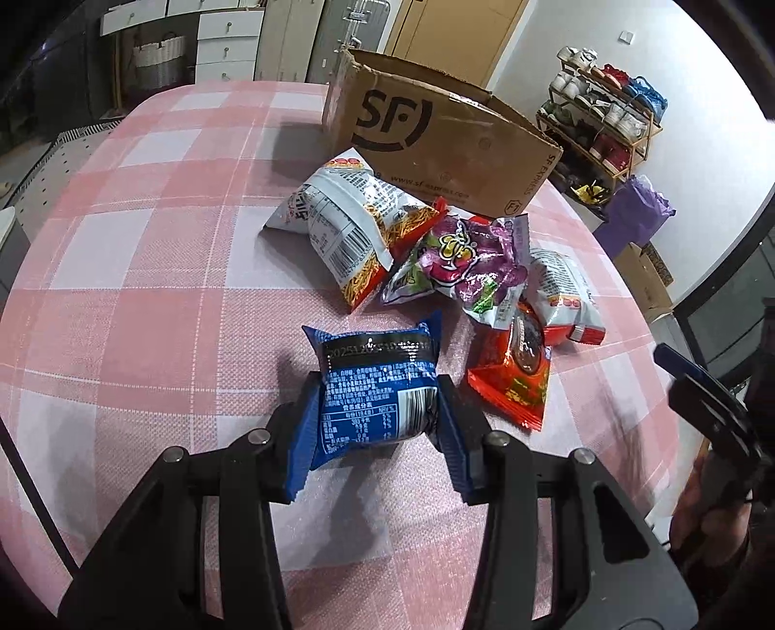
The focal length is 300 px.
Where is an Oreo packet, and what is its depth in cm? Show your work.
Pixel: (380, 385)
Opposite edges: (324, 394), (437, 387)
Apparent span = √((437 − 324)² + (394 − 387)²) = 113 px
Real span ≈ 4.1 cm
Depth = focal length × real span / apparent span = 300 × 4.1 / 113 = 10.9 cm
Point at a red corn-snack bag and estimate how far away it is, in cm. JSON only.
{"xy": [509, 377], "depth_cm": 16.1}
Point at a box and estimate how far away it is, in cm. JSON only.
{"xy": [434, 134], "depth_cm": 20.6}
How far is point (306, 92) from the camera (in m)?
0.424
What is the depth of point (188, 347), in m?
0.139
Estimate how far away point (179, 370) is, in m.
0.131
